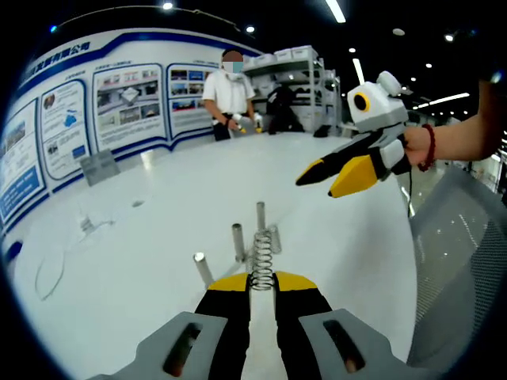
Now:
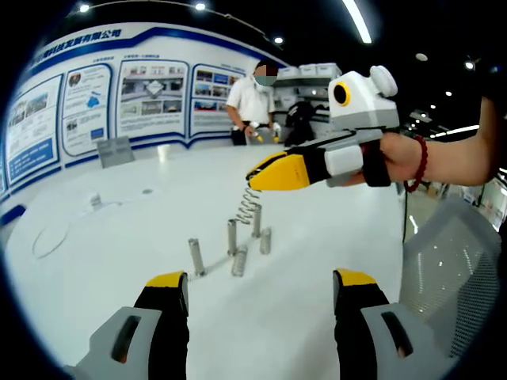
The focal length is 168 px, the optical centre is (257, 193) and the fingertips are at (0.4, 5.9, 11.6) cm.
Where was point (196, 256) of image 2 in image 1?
[204, 271]
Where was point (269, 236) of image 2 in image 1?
[276, 233]
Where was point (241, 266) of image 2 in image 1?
[253, 271]
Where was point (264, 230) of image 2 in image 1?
[269, 228]
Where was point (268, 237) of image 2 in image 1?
[275, 234]
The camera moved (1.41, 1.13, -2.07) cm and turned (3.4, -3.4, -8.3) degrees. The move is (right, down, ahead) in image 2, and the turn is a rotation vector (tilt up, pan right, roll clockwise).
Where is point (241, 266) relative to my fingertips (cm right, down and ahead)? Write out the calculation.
Same point in image 1: (253, 271)
Lens distortion: small
Without the rotation = (253, 271) rotated by (-3.4, 3.4, 8.3) degrees = (251, 283)
Disparity in y = 283 - 266 = 17 px
Pixels from centre = 283 - 193 = 90 px
Depth = (focal length * move down - pixels from centre * move ahead) / disparity = (168 * 1.13 - 90 * (-2.07)) / 17 = (189.84 - (-186.3)) / 17 = 376.14 / 17 = 22.1 cm
Right of the camera: about -2.2 cm
Down from the camera: about 10.3 cm
Offset = (right, down, depth) - fingertips = (-2.2, 10.3, 22.1) - (0.4, 5.9, 11.6) = (-2.6, 4.4, 10.5) cm
Between the fingers? no
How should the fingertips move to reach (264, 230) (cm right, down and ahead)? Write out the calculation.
Same point in image 1: (269, 228)
Lens distortion: too large to triangulate
Depth by eye: about 28.7 cm
Right of the camera = (x - centre x) * depth / focal length = (264 - 257) * 28.7 / 168 = 1.2 cm
Down from the camera = (y - centre y) * depth / focal length = (230 - 193) * 28.7 / 168 = 6.3 cm
Offset = (right, down, depth) - fingertips = (1.2, 6.3, 28.7) - (0.4, 5.9, 11.6) = (0.8, 0.4, 17.1) cm
Between the fingers? no
